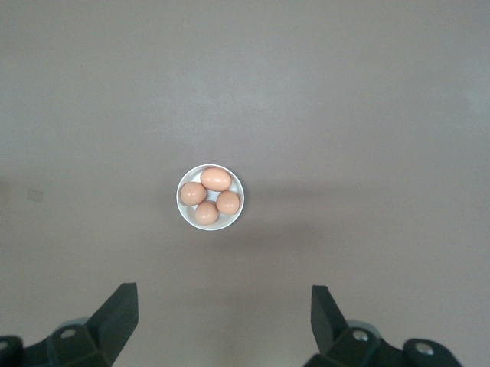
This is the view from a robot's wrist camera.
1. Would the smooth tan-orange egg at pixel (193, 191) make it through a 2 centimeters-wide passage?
No.
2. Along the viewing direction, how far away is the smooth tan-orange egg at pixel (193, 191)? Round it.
52 centimeters.
